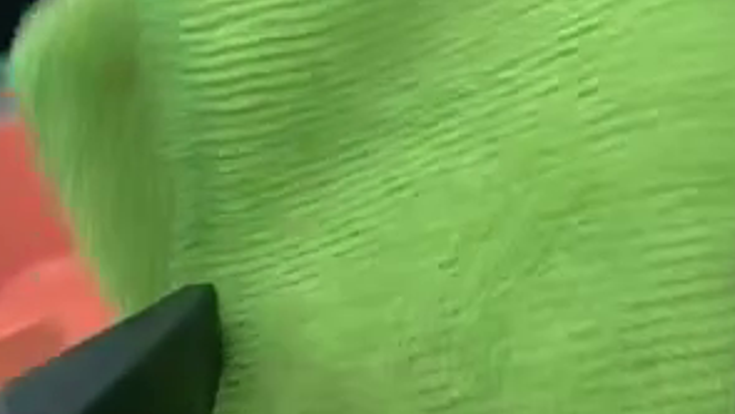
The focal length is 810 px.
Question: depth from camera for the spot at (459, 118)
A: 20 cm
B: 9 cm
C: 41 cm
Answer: B

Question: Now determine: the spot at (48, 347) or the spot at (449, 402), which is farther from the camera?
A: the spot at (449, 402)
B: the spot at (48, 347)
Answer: B

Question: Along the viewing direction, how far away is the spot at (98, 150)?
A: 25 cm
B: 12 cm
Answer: B

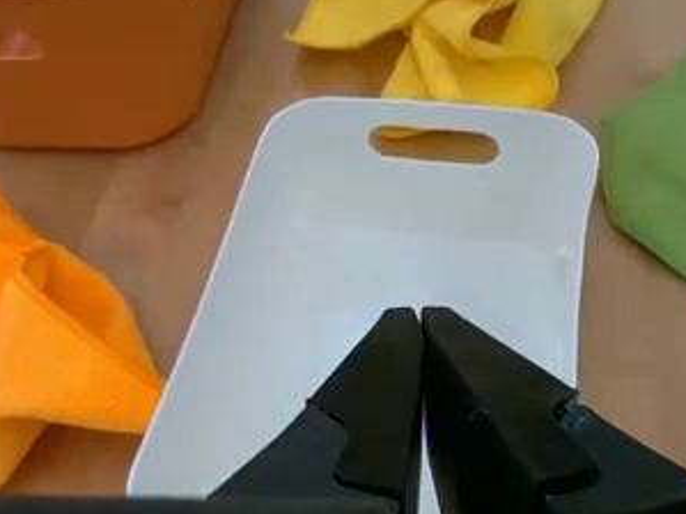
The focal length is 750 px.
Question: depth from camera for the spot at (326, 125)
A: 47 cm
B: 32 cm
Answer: B

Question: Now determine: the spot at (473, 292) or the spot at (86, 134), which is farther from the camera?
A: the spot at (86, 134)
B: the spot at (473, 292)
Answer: A

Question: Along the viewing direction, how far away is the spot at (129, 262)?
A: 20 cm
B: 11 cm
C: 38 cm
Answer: C

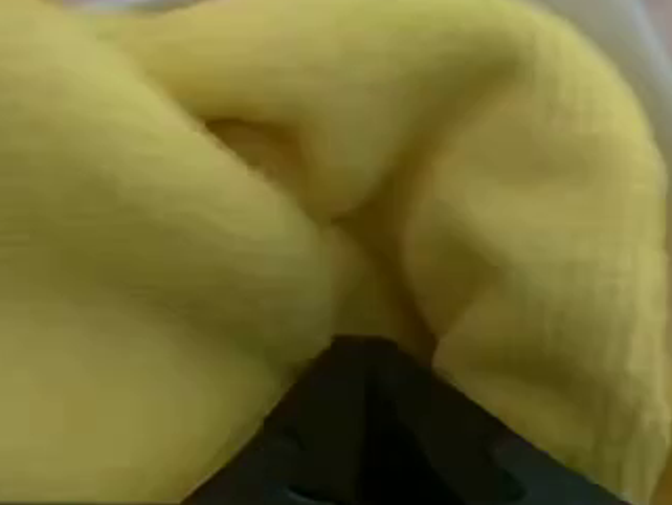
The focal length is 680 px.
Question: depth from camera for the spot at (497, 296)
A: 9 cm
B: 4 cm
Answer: A

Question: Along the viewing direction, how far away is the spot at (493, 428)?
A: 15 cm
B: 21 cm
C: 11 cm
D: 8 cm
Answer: D

